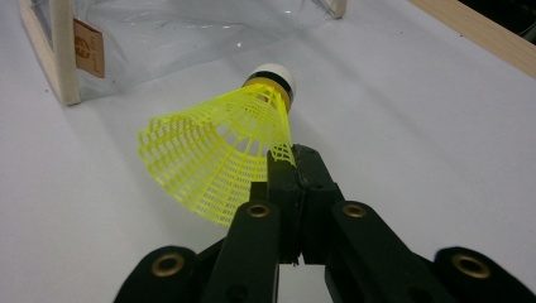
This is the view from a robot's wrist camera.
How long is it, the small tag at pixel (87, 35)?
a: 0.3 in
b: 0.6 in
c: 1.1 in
c: 1.1 in
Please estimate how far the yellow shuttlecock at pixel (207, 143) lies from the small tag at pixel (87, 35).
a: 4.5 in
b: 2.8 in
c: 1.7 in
a: 4.5 in
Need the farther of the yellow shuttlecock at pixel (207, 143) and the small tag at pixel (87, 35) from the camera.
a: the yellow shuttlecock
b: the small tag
b: the small tag
